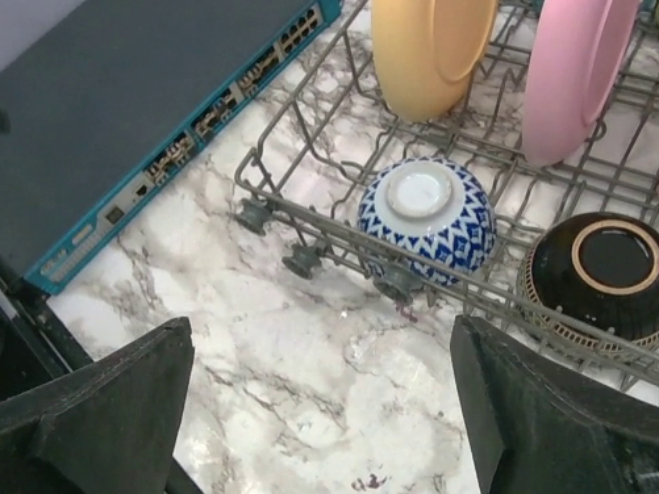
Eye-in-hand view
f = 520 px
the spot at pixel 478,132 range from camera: 48.2 cm
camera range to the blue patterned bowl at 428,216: 37.7 cm
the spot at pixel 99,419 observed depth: 9.4 cm
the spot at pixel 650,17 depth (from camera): 49.1 cm
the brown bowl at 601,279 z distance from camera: 31.9 cm
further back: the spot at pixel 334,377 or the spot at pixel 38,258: the spot at pixel 38,258
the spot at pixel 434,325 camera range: 40.6 cm
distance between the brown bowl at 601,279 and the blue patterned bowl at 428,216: 12.3 cm
